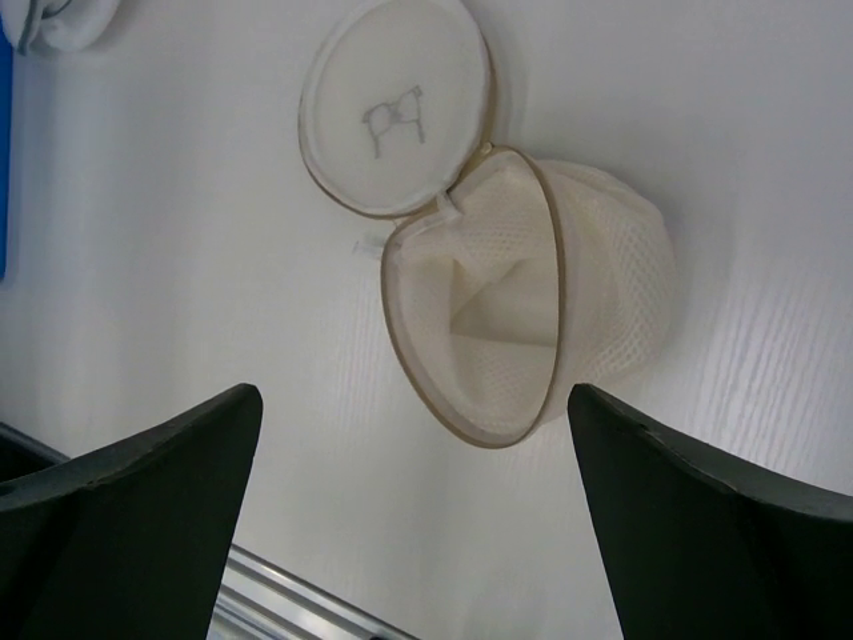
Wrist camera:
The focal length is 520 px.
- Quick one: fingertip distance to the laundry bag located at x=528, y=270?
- Approx. 210 mm.
